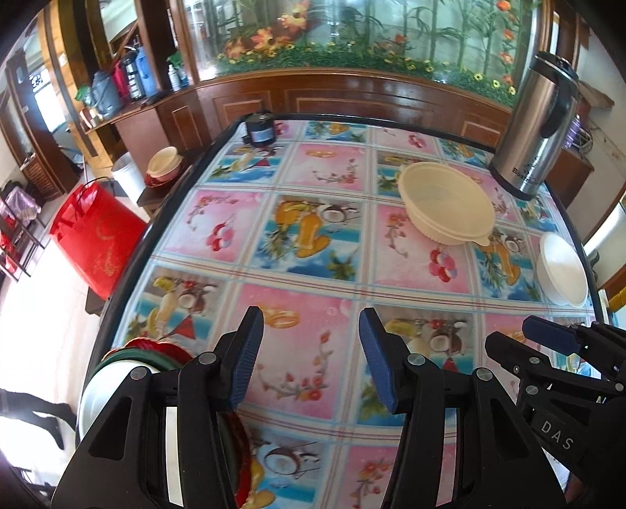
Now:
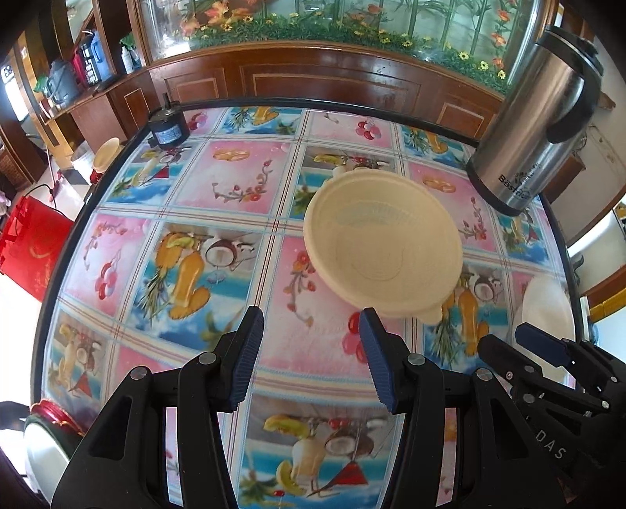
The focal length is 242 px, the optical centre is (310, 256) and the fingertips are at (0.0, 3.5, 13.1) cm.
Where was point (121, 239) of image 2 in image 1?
[234, 206]
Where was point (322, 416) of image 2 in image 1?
[424, 318]
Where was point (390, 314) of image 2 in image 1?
[463, 238]
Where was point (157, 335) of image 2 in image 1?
[285, 270]
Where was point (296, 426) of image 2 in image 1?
[407, 327]
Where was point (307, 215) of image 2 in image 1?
[400, 185]
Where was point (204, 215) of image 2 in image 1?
[312, 190]
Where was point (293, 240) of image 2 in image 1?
[384, 207]
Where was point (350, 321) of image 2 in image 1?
[431, 255]
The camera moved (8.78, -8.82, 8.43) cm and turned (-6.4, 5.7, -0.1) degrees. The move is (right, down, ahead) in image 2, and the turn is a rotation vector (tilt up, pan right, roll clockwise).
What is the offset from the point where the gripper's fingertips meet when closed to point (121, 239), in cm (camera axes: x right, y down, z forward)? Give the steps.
In image 1: (234, 206)
Lens distortion: too large to triangulate
Depth by eye ≈ 23.0 cm
Right of the camera ≈ -23.2 cm
Down from the camera ≈ -2.1 cm
Offset = (right, down, depth) − fingertips = (-23.2, -2.1, 23.0) − (0.0, 3.5, 13.1) = (-23.2, -5.6, 9.9) cm
Would the fingertips close on that exact spot? no
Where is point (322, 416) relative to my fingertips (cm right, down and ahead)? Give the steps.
In image 1: (424, 318)
Lens distortion: too large to triangulate
Depth by eye ≈ 16.3 cm
Right of the camera ≈ 1.0 cm
Down from the camera ≈ 12.8 cm
Offset = (right, down, depth) − fingertips = (1.0, 12.8, 16.3) − (0.0, 3.5, 13.1) = (1.0, 9.3, 3.2) cm
Would the fingertips close on that exact spot? no
